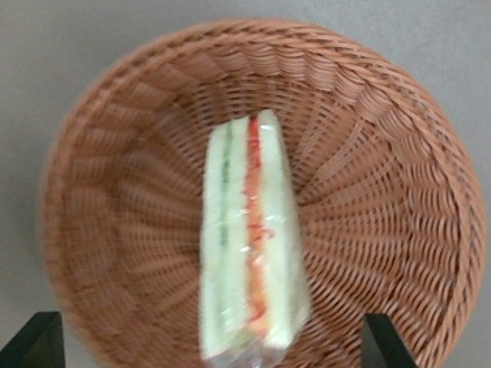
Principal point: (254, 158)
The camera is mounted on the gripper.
I'm trying to figure out where the plastic-wrapped sandwich is compared to the tips of the gripper fingers. Can you give me x, y, z in m? The axes follow the camera: x right, y down, z forward.
0.010, -0.005, 0.120
